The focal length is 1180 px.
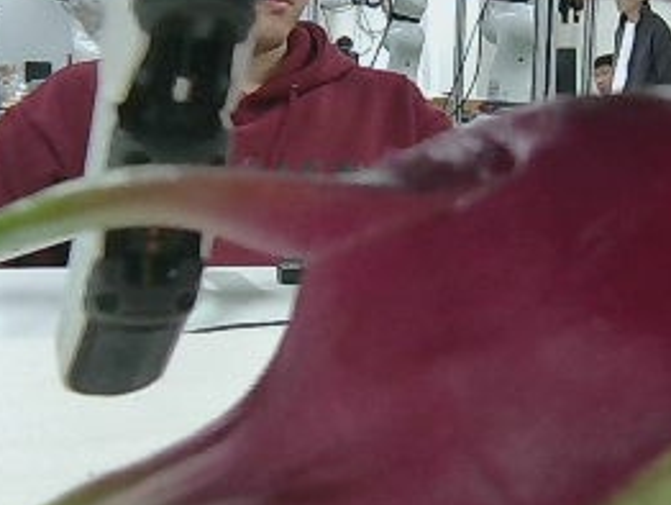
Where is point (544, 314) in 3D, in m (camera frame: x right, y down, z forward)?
(0.016, 0.005, 0.090)

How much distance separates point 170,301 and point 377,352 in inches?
1.93

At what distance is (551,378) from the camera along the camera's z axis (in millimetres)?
88

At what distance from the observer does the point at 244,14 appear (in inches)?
4.92

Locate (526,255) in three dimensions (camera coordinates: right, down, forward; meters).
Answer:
(0.015, 0.000, 0.093)

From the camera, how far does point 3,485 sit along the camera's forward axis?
11.64 inches

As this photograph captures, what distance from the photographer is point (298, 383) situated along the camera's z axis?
9.8cm

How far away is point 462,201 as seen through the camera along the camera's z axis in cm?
9.8

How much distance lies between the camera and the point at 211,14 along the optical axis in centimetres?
12.4

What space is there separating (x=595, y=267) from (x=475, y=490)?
0.019 meters

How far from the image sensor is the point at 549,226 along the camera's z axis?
0.308 ft

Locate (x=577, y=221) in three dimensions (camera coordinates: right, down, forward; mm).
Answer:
(19, -2, 93)

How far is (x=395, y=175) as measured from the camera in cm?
10.3

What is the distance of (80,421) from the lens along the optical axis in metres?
0.349

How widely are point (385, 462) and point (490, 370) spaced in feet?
0.035

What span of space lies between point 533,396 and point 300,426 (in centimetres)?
1.9
